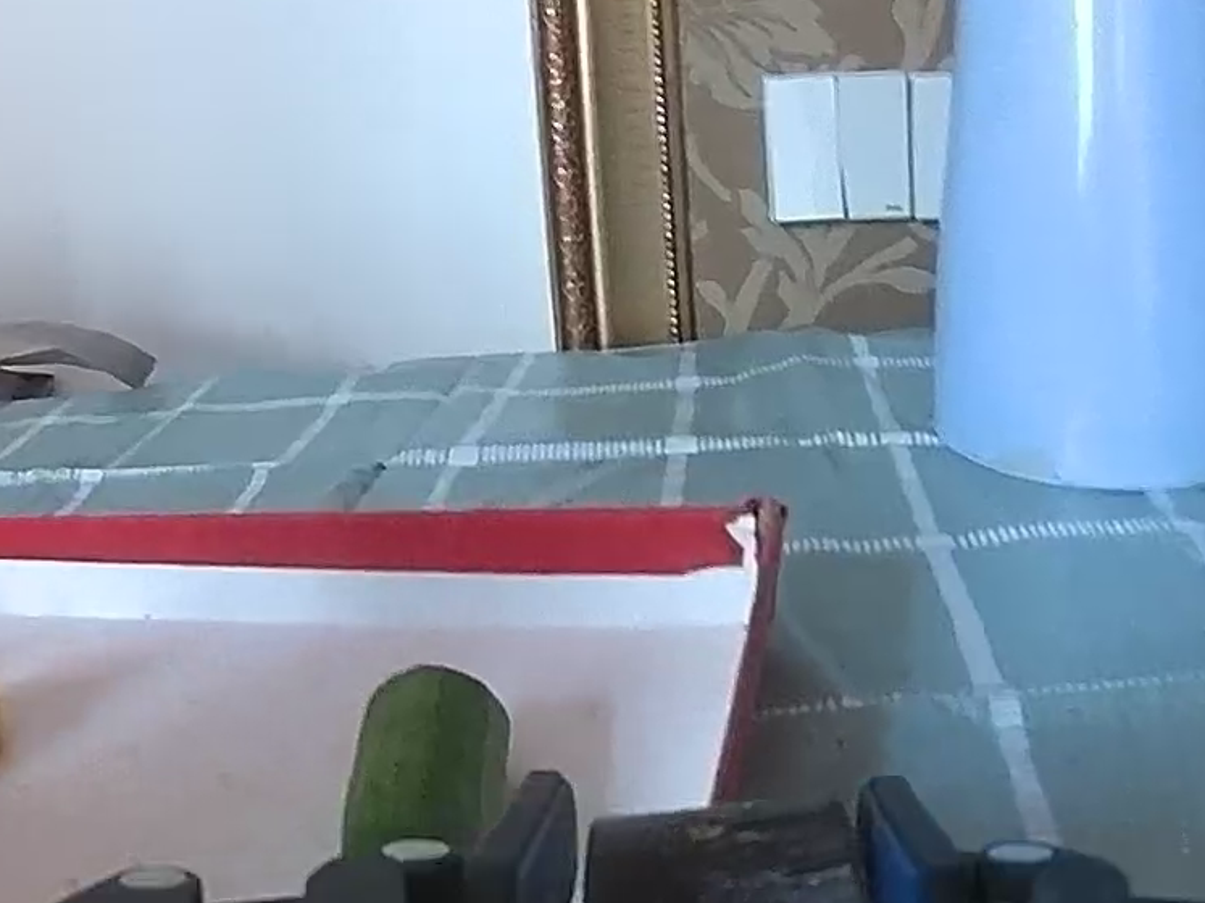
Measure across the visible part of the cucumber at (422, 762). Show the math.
Actual size ≈ 3.1 cm
Opposite edges: (355, 758), (505, 767)
Size in the image = √((505 − 355)² + (767 − 758)²) = 150 px
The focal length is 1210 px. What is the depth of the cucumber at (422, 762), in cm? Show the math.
Distance from the camera = focal length × actual size / size in the image = 1210 × 3.1 / 150 = 25.0 cm
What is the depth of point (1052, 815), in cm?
25.1
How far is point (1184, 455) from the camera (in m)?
0.425
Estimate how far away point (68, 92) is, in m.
0.749
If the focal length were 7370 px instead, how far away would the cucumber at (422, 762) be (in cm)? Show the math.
Distance from the camera = focal length × actual size / size in the image = 7370 × 3.1 / 150 = 152.3 cm
